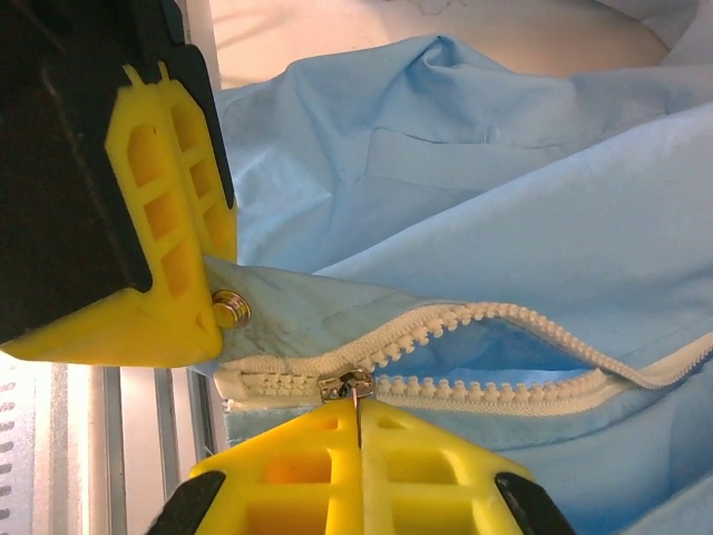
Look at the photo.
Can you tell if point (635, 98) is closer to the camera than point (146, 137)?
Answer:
nope
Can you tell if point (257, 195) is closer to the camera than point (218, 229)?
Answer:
nope
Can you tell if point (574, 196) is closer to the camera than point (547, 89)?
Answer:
yep
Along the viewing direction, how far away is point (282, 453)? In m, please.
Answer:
0.071
